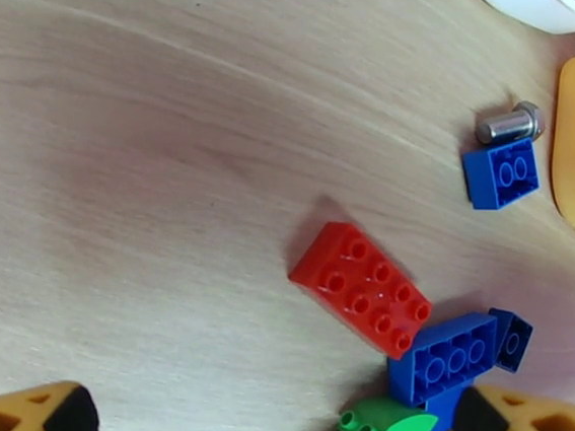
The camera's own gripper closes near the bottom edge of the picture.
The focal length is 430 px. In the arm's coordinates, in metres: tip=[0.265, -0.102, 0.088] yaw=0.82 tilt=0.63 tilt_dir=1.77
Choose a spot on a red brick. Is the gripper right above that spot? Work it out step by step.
Red brick: at (360, 290)
Going straight down, the gripper lands at: (197, 329)
Error right in the image ~ 0.063 m
Error up in the image ~ 0.015 m
Image right, in the arm's axes = (cos(yaw), sin(yaw)) = (cos(0.82), sin(0.82)) = (0.682, 0.731)
Image up, in the arm's axes = (-sin(yaw), cos(yaw)) = (-0.731, 0.682)
Move = error right * image right + error up * image up = 0.063 * (0.682, 0.731) + 0.015 * (-0.731, 0.682) = (0.032, 0.056) m
New position = tip + move = (0.265, -0.102) + (0.032, 0.056) = (0.297, -0.046) m
Distance to move = sqrt(0.032**2 + 0.056**2) = 0.064 m
Lined up (within 0.02 m)? 0.064 >= 0.02, so no
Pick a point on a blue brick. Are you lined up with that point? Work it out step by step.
Blue brick: at (443, 356)
Going straight down, the gripper lands at: (197, 329)
Error right in the image ~ 0.117 m
Error up in the image ~ -0.024 m
Image right, in the arm's axes = (cos(yaw), sin(yaw)) = (cos(0.82), sin(0.82)) = (0.682, 0.731)
Image up, in the arm's axes = (-sin(yaw), cos(yaw)) = (-0.731, 0.682)
Move = error right * image right + error up * image up = 0.117 * (0.682, 0.731) + (-0.024) * (-0.731, 0.682) = (0.097, 0.069) m
New position = tip + move = (0.265, -0.102) + (0.097, 0.069) = (0.362, -0.033) m
Distance to move = sqrt(0.097**2 + 0.069**2) = 0.119 m
Lined up (within 0.02 m)? 0.119 >= 0.02, so no
